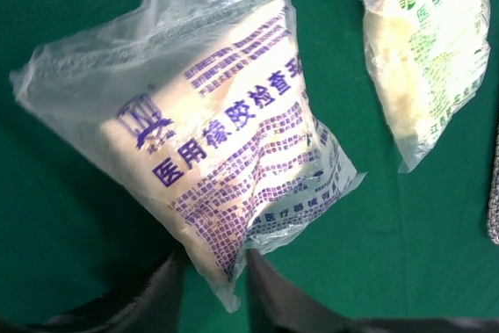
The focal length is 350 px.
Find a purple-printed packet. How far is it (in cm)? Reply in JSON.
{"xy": [228, 149], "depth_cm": 10.7}
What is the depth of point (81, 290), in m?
0.13
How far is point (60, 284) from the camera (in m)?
0.13
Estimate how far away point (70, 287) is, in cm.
12.9
